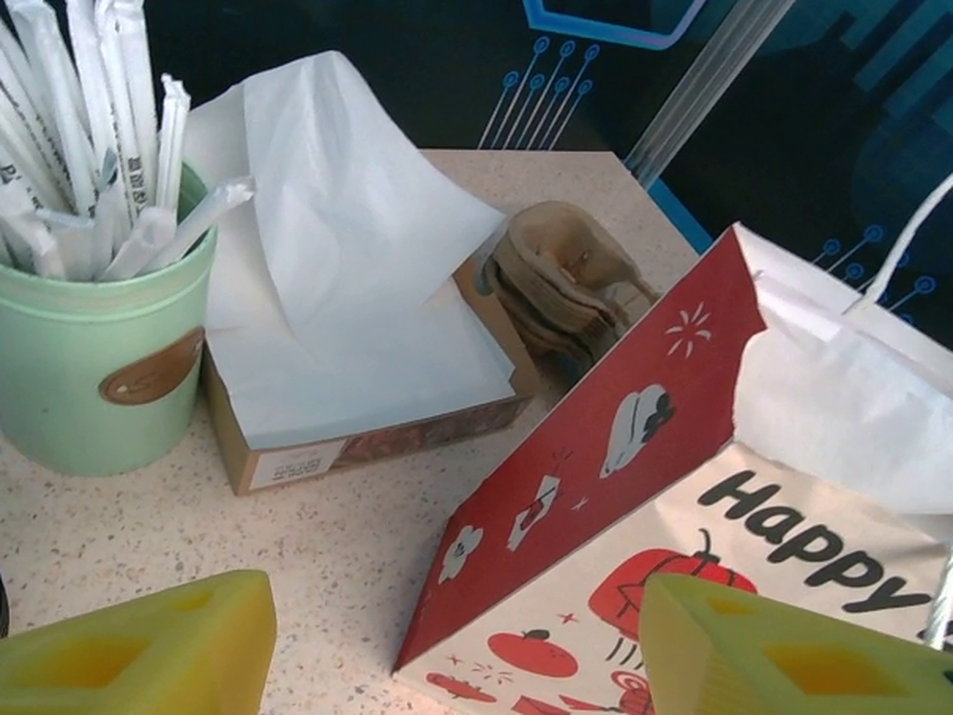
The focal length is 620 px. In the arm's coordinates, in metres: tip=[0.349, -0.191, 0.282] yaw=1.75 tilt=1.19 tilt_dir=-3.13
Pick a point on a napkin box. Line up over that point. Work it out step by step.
Napkin box: pixel (355, 363)
Where the gripper would land: below the image
Gap right in the image ~ 0.022 m
Gap up in the image ~ 0.242 m
Image right, in the arm's axes = (cos(yaw), sin(yaw)) = (cos(1.75), sin(1.75)) = (-0.178, 0.984)
Image up, in the arm's axes = (-sin(yaw), cos(yaw)) = (-0.984, -0.178)
Move = gap right * image right + gap up * image up = 0.022 * (-0.178, 0.984) + 0.242 * (-0.984, -0.178) = (-0.242, -0.021) m
New position = tip + move = (0.349, -0.191) + (-0.242, -0.021) = (0.107, -0.212) m
Distance to move = sqrt((-0.242)**2 + (-0.021)**2) = 0.243 m
Lined up to begin with (within 0.02 m)? 0.243 >= 0.02, so no
